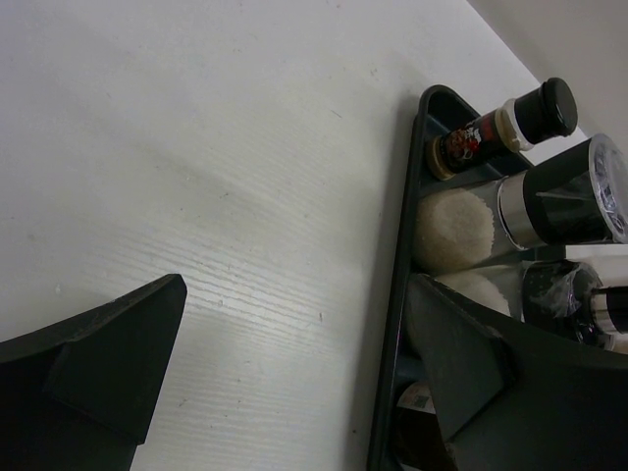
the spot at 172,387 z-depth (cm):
18.2
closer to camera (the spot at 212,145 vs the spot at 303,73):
spot at 212,145
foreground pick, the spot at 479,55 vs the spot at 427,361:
spot at 427,361
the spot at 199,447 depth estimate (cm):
18.3
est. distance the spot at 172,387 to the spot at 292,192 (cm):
13.2
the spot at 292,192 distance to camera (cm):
24.6
